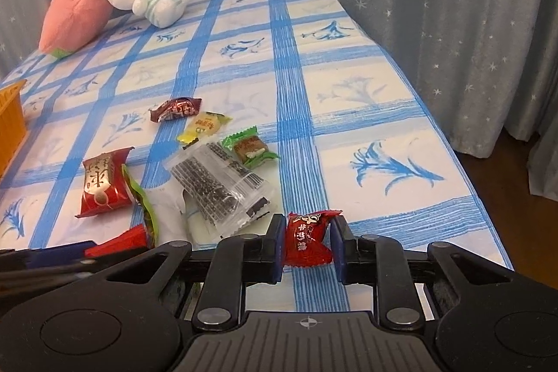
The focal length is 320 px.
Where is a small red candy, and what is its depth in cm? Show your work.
Pixel: (305, 249)
Edges: (312, 265), (313, 212)
Apparent span = sqrt((313 - 312)**2 + (265 - 212)**2) = 53 px
Actual span ~ 2.3 cm
Distance from the camera = focal length * actual span / apparent span = 320 * 2.3 / 53 = 13.9 cm
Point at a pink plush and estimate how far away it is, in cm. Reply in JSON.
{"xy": [77, 15], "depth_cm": 45.2}
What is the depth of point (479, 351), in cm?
4.2
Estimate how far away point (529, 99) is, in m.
1.055
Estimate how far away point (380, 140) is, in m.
0.244
